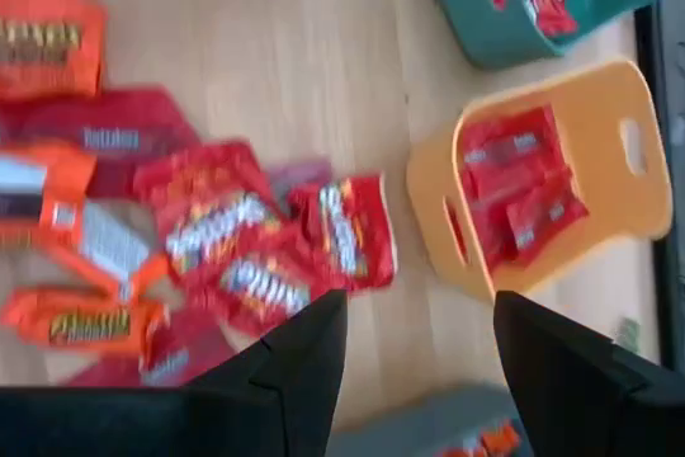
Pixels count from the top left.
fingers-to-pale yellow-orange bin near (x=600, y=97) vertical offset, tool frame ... 4.0 cm up.
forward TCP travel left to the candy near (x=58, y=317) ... 7.5 cm.
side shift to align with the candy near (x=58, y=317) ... 16.9 cm to the left.
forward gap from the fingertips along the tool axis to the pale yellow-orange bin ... 26.1 cm.
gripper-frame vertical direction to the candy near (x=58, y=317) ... Down.
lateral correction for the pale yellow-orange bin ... Right.
